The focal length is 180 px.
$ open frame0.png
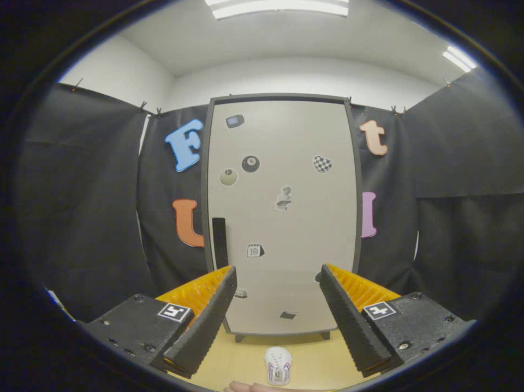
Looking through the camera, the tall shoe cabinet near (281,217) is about 41.6 centimetres away.
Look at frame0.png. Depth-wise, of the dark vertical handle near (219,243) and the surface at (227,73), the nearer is the dark vertical handle near (219,243).
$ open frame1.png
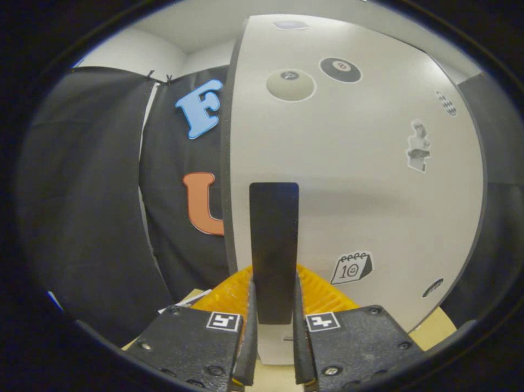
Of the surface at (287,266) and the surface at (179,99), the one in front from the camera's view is the surface at (287,266).
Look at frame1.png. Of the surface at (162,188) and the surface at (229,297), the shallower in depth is the surface at (229,297).
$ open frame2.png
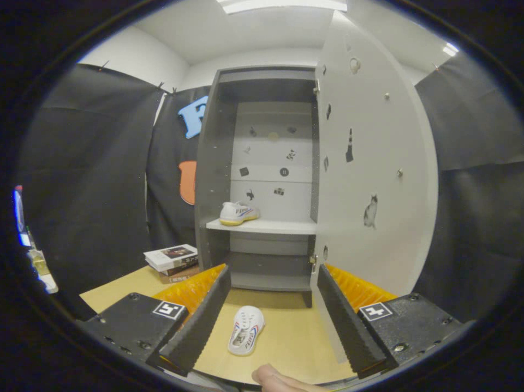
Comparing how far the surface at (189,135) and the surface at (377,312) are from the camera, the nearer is the surface at (377,312).
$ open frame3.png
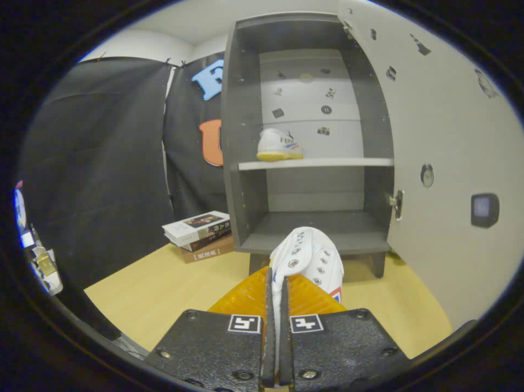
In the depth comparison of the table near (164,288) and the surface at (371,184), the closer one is the table near (164,288).
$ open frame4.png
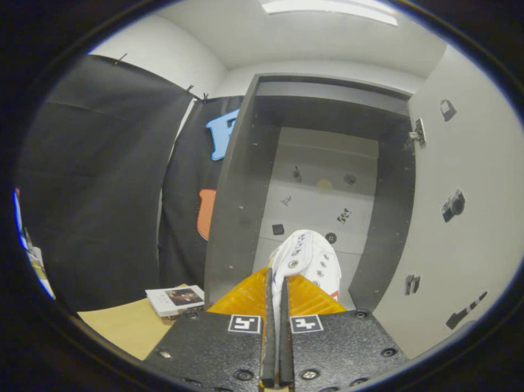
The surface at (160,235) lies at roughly 91.1 centimetres from the camera.
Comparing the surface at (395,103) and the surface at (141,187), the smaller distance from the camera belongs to the surface at (395,103).
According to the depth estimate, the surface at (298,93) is 33.5 centimetres from the camera.
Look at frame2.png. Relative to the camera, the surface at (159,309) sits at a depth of 6.4 centimetres.
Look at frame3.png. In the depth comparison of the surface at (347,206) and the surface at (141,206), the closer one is the surface at (347,206).
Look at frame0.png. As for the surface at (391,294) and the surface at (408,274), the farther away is the surface at (408,274).
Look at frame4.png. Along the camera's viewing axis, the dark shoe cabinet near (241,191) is 40.1 centimetres out.
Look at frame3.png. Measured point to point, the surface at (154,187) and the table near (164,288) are 71.6 centimetres apart.
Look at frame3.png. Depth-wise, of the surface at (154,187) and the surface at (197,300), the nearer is the surface at (197,300).
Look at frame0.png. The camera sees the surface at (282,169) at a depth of 42.0 centimetres.
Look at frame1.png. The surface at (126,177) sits 75.7 centimetres from the camera.
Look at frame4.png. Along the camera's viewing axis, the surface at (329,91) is 31.4 centimetres out.
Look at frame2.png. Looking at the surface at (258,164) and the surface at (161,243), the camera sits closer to the surface at (258,164).
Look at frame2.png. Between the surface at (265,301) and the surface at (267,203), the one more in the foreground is the surface at (265,301).
